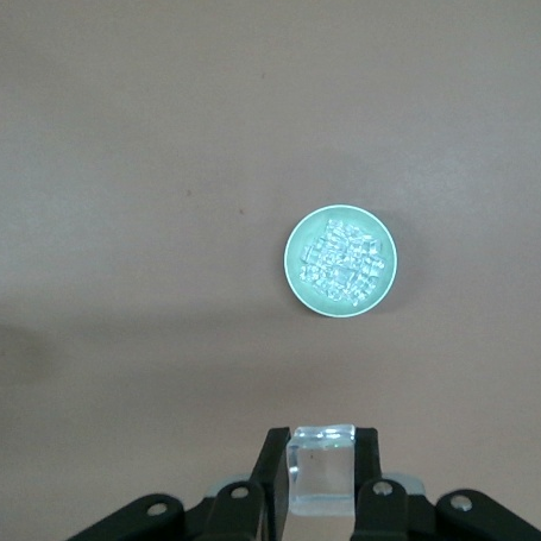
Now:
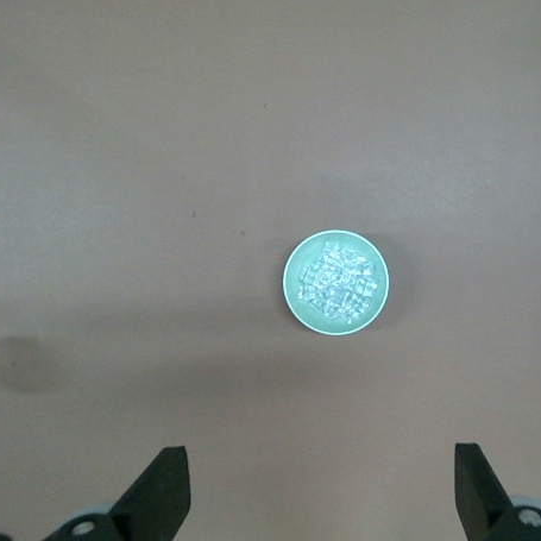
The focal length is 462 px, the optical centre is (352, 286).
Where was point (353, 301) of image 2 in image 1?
[359, 281]
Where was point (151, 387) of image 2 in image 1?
[147, 376]
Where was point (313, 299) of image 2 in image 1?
[316, 279]
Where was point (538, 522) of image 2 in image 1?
on the gripper
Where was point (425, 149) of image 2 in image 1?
[432, 119]
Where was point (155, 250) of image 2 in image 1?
[149, 231]
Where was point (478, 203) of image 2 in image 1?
[490, 177]
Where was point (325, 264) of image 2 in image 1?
[328, 243]
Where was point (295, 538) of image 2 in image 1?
[301, 534]
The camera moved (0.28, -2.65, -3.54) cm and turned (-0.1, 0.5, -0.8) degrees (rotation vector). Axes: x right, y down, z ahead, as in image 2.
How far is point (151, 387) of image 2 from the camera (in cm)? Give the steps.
Same point in image 1: (147, 376)
Lens distortion: small
Without the rotation = (147, 376) rotated by (0.1, -0.5, 0.8) degrees = (141, 373)
Shift in y = 373 - 387 = -14 px
Pixels from centre = 373 - 286 = 87 px
Depth = (focal length * move down - pixels from centre * move ahead) / shift = (462 * (-2.65) - 87 * (-3.54)) / (-14) = (-1224.3 - (-307.98)) / (-14) = -916.32 / (-14) = 65.5 cm
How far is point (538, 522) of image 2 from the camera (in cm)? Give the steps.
Same point in image 1: it moves with the camera, so can't triangulate
Estimated depth ~ 10.1 cm
